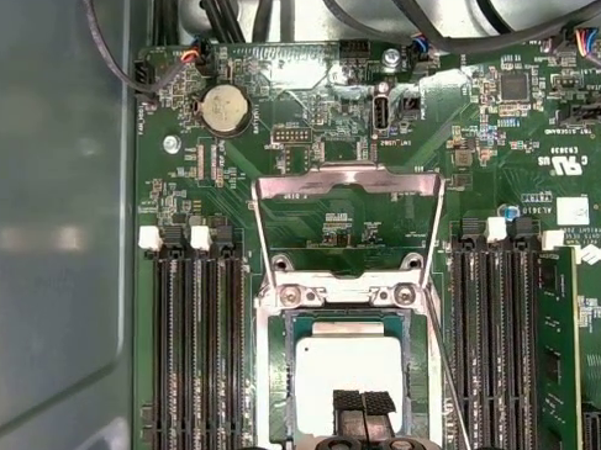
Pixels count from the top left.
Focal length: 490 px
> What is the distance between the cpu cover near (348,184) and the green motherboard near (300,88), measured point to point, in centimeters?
around 4.7 centimeters
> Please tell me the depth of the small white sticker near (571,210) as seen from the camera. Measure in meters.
around 0.197 meters
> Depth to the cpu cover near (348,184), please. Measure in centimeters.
around 20.4 centimeters
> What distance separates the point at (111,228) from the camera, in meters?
around 0.199 meters
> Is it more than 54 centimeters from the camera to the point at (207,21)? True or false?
false
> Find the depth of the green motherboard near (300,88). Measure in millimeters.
around 208 millimeters
